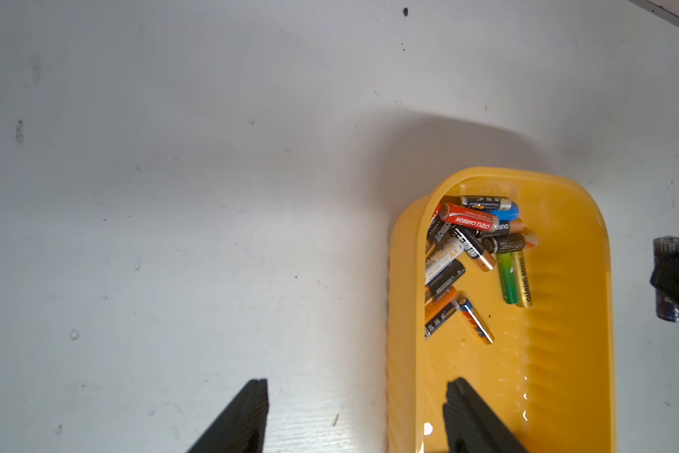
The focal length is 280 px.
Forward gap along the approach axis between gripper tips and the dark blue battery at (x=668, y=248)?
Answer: Around 8.4 centimetres
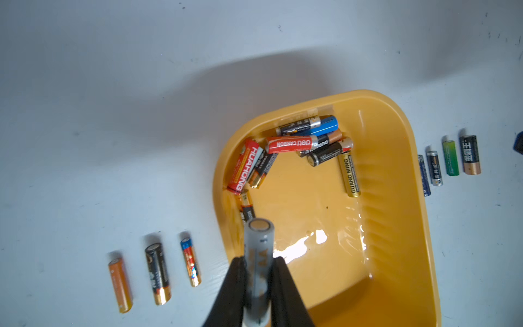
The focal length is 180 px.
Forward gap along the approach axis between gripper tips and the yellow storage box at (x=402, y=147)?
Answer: Around 7.7 centimetres
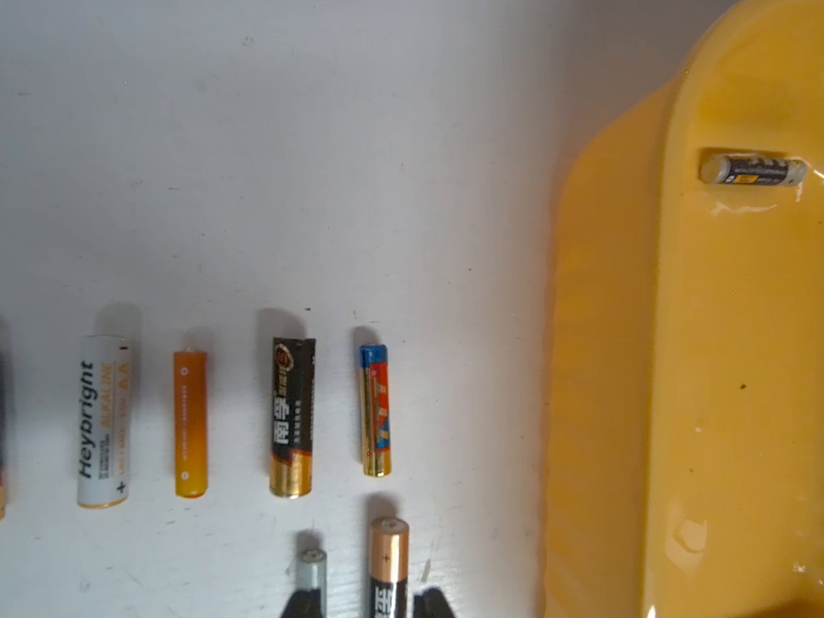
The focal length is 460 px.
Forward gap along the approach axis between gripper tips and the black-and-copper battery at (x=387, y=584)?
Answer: Around 4.3 centimetres
